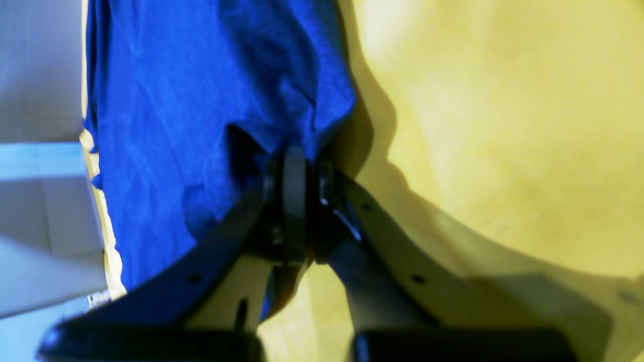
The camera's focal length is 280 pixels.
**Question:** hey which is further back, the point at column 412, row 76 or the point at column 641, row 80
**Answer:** the point at column 412, row 76

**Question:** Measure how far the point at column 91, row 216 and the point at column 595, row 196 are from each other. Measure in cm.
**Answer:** 91.2 cm

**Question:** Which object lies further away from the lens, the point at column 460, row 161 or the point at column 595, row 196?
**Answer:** the point at column 460, row 161

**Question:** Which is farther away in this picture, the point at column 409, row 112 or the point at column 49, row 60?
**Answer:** the point at column 49, row 60

